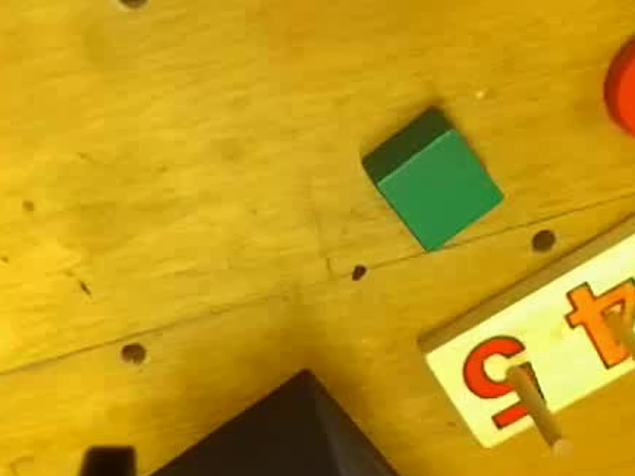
Taking depth into account, the spot at [285, 279] and the spot at [184, 141] are 6.5 centimetres apart.
Judging by eye, the spot at [584, 126] is 39.3 centimetres from the camera.
A straight line from the spot at [252, 415] to the spot at [175, 249] would be 7.5 centimetres long.
From the viewpoint of this photo, the spot at [252, 415] is 41.4 centimetres away.
In camera coordinates, the spot at [175, 249] has a depth of 38.8 centimetres.
The spot at [184, 141] sits 37.2 centimetres from the camera.
The spot at [60, 91] sits 35.9 centimetres from the camera.
